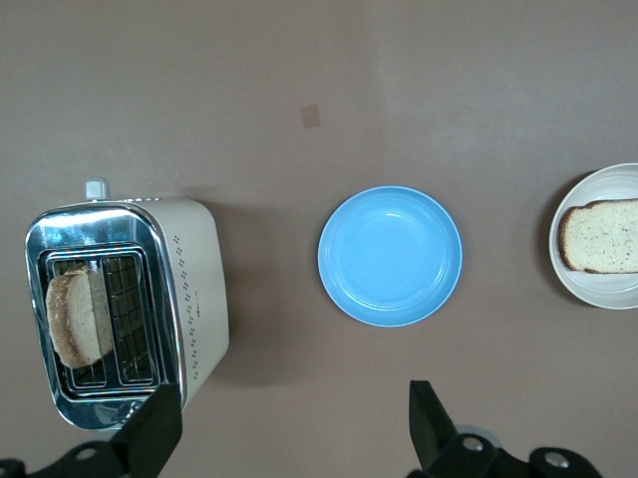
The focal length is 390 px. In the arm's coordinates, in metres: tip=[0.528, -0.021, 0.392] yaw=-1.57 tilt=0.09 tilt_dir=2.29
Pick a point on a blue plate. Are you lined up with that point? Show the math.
Blue plate: pixel (391, 253)
Going straight down, the gripper lands at: (333, 246)
Gap right in the image ≈ 0.081 m
Gap up in the image ≈ -0.012 m
Image right, in the arm's axes = (cos(yaw), sin(yaw)) = (cos(-1.57), sin(-1.57)) = (0.001, -1.000)
Image up, in the arm's axes = (-sin(yaw), cos(yaw)) = (1.000, 0.001)
Move = gap right * image right + gap up * image up = 0.081 * (0.001, -1.000) + (-0.012) * (1.000, 0.001) = (-0.012, -0.081) m
Goal = tip + move = (0.528, -0.021) + (-0.012, -0.081) = (0.516, -0.102) m
Length of the move = sqrt((-0.012)^2 + (-0.081)^2) = 0.082 m
Lined up (within 0.02 m)? 0.082 >= 0.02, so no
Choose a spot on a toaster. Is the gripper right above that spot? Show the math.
Toaster: pixel (152, 248)
Going straight down, the gripper lands at: (333, 246)
Gap right in the image ≈ -0.177 m
Gap up in the image ≈ 0.027 m
Image right, in the arm's axes = (cos(yaw), sin(yaw)) = (cos(-1.57), sin(-1.57)) = (0.001, -1.000)
Image up, in the arm's axes = (-sin(yaw), cos(yaw)) = (1.000, 0.001)
Move = gap right * image right + gap up * image up = -0.177 * (0.001, -1.000) + 0.027 * (1.000, 0.001) = (0.027, 0.177) m
Goal = tip + move = (0.528, -0.021) + (0.027, 0.177) = (0.555, 0.156) m
Length of the move = sqrt(0.027^2 + 0.177^2) = 0.179 m
Lined up (within 0.02 m)? 0.179 >= 0.02, so no
